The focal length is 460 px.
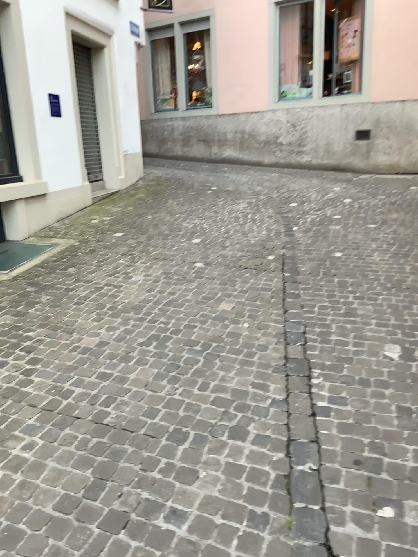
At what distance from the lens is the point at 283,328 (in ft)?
10.5

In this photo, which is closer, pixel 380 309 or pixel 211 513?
pixel 211 513

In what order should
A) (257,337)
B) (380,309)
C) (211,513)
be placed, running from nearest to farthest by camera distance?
1. (211,513)
2. (257,337)
3. (380,309)

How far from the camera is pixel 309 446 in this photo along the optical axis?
6.91 ft

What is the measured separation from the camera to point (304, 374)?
2.66 meters

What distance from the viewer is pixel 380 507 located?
5.79ft

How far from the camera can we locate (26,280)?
410 cm

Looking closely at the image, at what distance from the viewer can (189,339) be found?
305 cm

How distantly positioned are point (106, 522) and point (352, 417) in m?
1.23

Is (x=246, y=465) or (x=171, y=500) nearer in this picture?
(x=171, y=500)

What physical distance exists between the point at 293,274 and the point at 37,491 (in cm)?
283

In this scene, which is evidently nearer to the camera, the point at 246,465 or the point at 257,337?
the point at 246,465

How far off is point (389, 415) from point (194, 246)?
3.07m

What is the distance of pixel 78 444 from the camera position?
83.8 inches

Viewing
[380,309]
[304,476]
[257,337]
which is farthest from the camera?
[380,309]

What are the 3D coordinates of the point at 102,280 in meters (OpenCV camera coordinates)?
(-0.93, 0.07, 4.07)

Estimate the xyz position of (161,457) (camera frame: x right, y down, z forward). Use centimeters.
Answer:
(-21, 82, 206)

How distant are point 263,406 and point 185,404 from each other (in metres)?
0.41

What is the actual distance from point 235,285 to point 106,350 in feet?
4.55

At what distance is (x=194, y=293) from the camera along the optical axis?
377 cm

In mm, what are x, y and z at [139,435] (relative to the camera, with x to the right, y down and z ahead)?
(-324, 767, 2184)

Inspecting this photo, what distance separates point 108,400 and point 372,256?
9.76 feet

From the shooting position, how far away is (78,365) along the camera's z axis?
2766 millimetres
